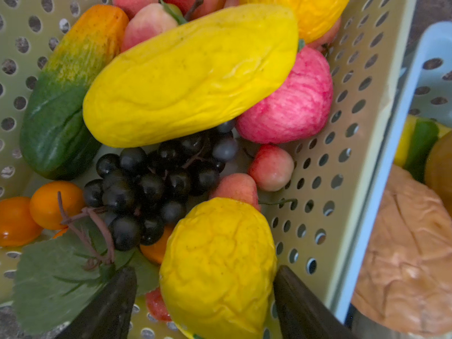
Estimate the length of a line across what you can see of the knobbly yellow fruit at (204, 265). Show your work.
Real span: about 5.3 cm
Edge pixels: (164, 257), (272, 280)
Apparent span = sqrt((272 - 164)^2 + (280 - 257)^2) = 110 px
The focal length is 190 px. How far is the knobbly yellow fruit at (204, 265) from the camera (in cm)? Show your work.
Distance = focal length * real span / apparent span = 190 * 5.3 / 110 = 9.2 cm
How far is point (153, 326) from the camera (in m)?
0.12
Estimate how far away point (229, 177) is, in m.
0.14
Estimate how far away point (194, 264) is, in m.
0.09
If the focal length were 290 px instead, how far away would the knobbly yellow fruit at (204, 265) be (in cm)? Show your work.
Distance = focal length * real span / apparent span = 290 * 5.3 / 110 = 14.0 cm
